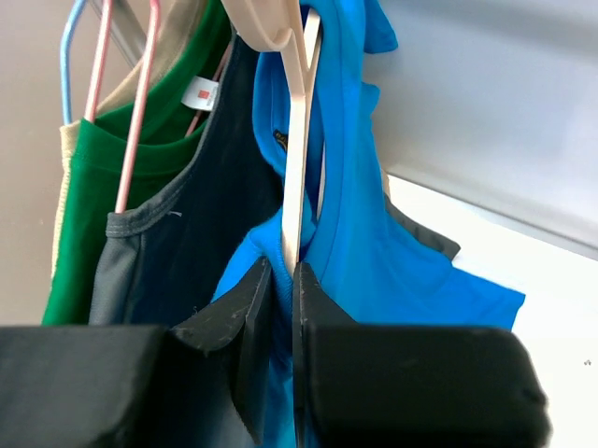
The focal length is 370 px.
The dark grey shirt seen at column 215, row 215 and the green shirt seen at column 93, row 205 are 8.5 centimetres apart.
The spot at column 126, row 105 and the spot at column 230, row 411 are 19.9 centimetres apart.
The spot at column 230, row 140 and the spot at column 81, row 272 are 13.0 centimetres apart.
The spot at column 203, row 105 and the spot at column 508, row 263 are 49.7 centimetres apart.
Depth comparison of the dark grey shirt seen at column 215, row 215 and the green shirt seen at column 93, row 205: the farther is the dark grey shirt.
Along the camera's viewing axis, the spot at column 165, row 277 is 23.0 centimetres out.
